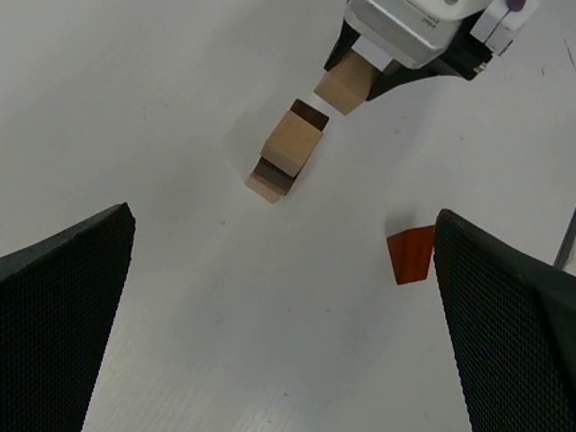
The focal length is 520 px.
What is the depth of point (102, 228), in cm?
12.9
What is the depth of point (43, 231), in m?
0.40
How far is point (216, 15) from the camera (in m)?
0.49
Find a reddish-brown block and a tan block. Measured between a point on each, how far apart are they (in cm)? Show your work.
Reddish-brown block: at (411, 247), depth ≈ 43.3 cm
Tan block: at (346, 86), depth ≈ 35.3 cm
Difference across the image ≈ 13.7 cm
Depth difference = 43.3 − 35.3 = 8.0 cm
Distance = √(difference across the image² + depth difference²) = √(13.7² + 8.0²) = 15.9 cm
